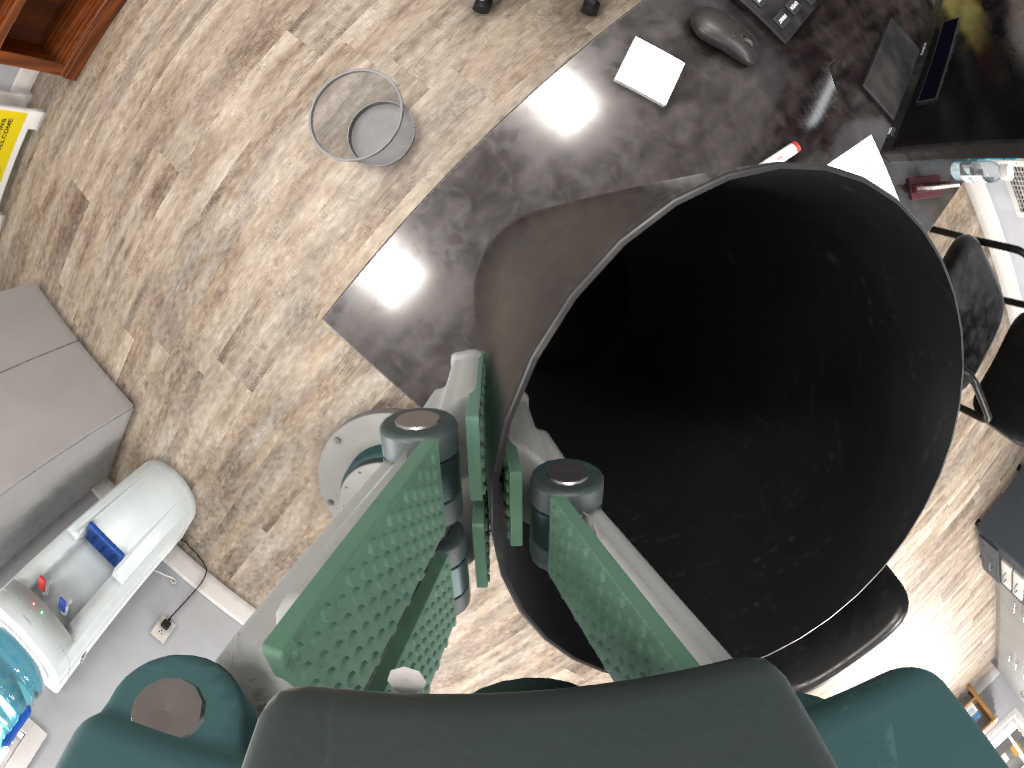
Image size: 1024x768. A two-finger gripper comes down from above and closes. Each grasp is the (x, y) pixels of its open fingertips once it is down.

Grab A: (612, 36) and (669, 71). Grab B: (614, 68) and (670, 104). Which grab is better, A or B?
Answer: B

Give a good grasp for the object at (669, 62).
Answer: [[620, 55], [679, 87]]

